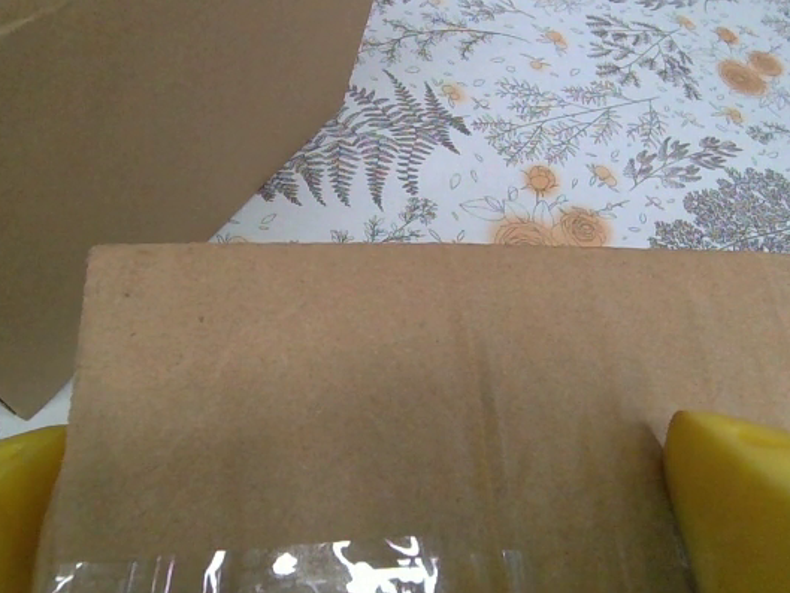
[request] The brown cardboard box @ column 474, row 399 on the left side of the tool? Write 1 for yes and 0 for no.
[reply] 0
